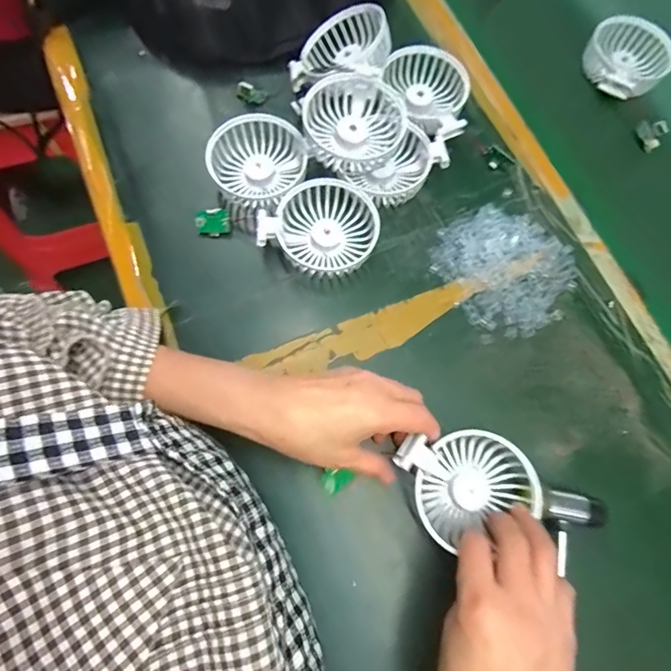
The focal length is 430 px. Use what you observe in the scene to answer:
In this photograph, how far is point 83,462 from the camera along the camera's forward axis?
0.198 meters

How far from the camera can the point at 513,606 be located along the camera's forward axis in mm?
250

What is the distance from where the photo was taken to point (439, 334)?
383 millimetres

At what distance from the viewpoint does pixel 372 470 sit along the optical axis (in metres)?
0.312

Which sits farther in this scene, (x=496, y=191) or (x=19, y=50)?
(x=19, y=50)

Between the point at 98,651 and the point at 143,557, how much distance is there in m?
0.039

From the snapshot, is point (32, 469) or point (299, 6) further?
point (299, 6)

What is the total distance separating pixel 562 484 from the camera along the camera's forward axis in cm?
34.7

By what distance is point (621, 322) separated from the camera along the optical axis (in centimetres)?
38.7

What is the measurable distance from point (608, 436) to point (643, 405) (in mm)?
43

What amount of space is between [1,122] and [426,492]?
854 mm

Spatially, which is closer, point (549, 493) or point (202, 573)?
point (202, 573)

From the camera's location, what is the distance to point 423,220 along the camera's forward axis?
414 millimetres

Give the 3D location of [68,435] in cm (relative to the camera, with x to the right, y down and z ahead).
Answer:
(-12.5, 4.7, 20.0)

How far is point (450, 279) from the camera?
0.393 m

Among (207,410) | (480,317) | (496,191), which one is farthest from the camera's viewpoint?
(496,191)

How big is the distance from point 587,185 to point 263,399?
528mm

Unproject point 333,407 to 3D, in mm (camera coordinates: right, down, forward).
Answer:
(-1, 47, 277)

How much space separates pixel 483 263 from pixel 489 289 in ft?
0.082

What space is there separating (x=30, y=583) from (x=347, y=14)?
1.689 feet

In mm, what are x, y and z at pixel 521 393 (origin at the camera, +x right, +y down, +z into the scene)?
(164, 51, 374)

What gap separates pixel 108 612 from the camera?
0.184 meters

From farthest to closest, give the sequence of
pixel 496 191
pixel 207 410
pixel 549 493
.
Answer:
pixel 496 191 > pixel 549 493 > pixel 207 410
